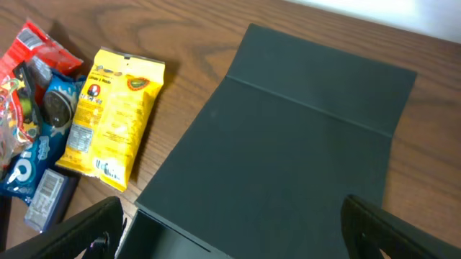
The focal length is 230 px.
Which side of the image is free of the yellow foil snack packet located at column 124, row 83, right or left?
right
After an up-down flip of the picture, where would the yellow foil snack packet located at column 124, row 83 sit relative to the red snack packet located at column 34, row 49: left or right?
right
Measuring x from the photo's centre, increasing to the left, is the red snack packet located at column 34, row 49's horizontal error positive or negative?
positive
